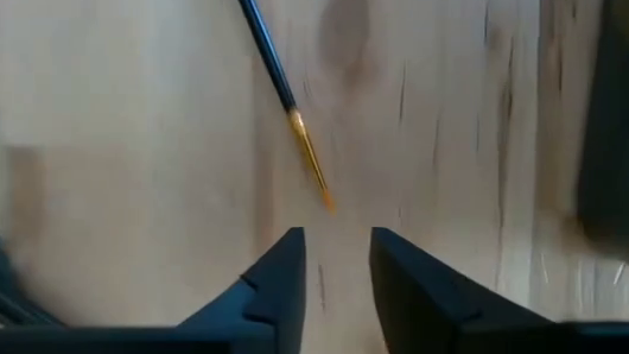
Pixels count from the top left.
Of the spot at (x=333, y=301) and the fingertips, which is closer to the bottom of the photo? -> the spot at (x=333, y=301)
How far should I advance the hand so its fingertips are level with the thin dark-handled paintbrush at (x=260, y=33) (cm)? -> ~3.6 cm
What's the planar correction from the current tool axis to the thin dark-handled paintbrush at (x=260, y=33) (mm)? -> 26 mm to the left and 55 mm up
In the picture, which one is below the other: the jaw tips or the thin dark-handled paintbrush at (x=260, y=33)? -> the jaw tips
